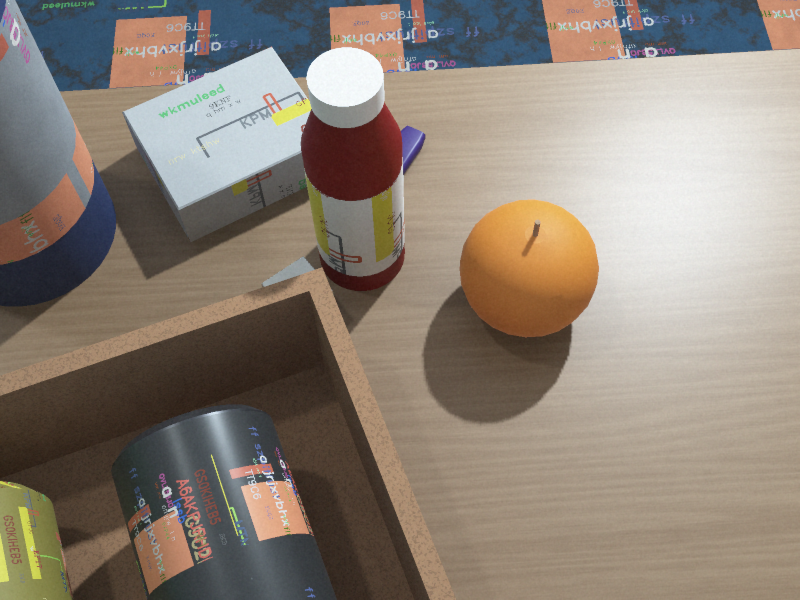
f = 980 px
Between the box at (x=225, y=142) and point (x=541, y=257), the nearer to the camera turns out to be point (x=541, y=257).
The estimated depth of point (x=123, y=431) from the camera is 44.8 cm.
The range from the camera to point (x=764, y=61) is 55.5 cm.
The camera's distance to the bottle at (x=354, y=171) comes out to 40.3 cm.
